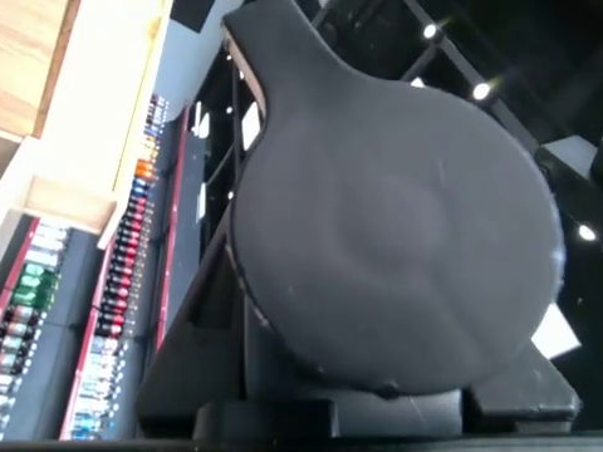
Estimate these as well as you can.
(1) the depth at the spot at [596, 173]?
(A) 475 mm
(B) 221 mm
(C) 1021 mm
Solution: B
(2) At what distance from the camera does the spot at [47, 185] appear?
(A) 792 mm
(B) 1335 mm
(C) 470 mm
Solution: A
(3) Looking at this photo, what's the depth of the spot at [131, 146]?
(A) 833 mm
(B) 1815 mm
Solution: A
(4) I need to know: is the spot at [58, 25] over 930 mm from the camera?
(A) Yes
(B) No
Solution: B
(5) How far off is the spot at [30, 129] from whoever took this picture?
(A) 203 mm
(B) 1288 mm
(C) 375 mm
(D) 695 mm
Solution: D
